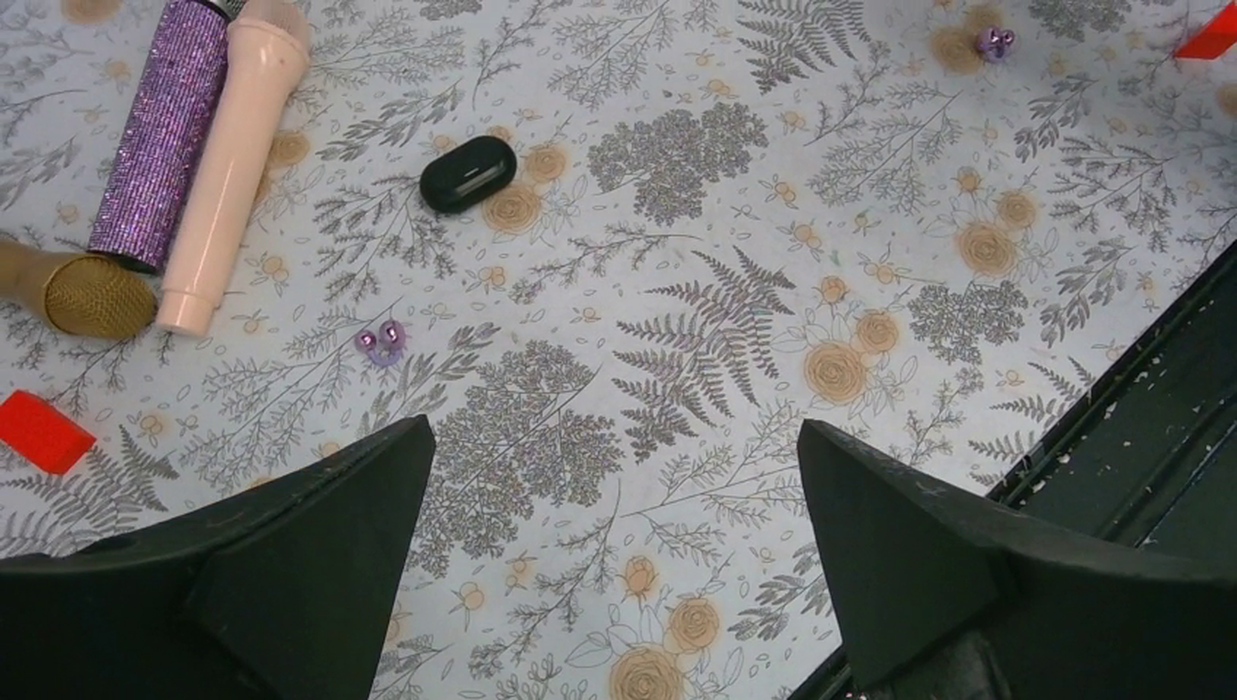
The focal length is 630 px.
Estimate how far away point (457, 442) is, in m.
0.371
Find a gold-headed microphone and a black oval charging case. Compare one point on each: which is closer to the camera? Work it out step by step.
Gold-headed microphone: at (94, 296), depth ~ 34.7 cm
Black oval charging case: at (468, 174), depth ~ 40.1 cm
Depths: 34.7 < 40.1
Closer to the camera: gold-headed microphone
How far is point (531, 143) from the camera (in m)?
0.437
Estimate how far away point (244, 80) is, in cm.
39.8
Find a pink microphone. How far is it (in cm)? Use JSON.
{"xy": [235, 162], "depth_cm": 38.9}
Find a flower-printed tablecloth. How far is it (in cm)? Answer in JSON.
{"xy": [702, 219], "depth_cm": 42.5}
